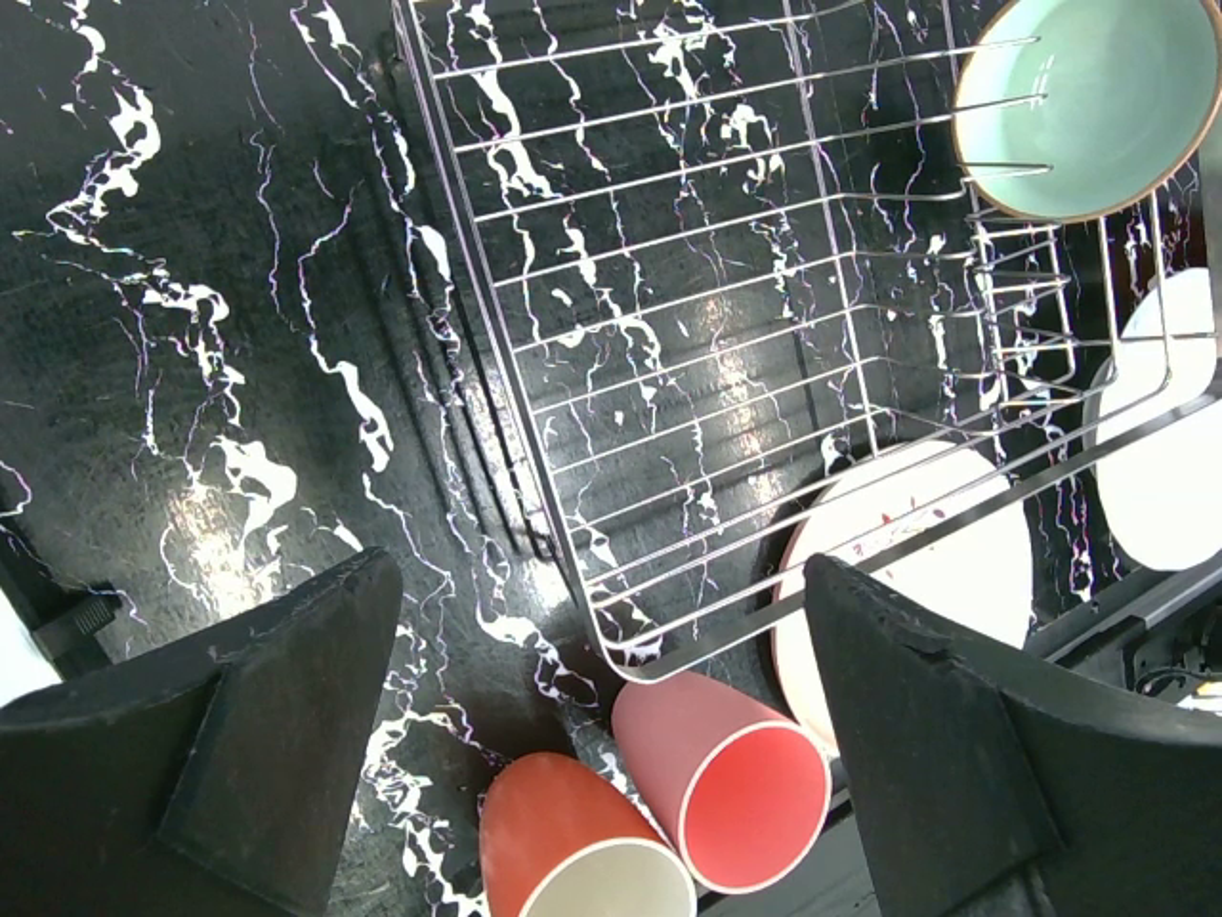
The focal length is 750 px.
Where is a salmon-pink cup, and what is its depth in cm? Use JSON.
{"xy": [732, 778], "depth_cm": 37.4}
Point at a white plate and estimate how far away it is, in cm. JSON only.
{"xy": [969, 577], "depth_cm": 48.9}
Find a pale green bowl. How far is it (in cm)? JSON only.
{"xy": [1127, 71], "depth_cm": 37.8}
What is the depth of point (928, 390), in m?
0.469
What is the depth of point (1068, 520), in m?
0.535
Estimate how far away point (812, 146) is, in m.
0.417
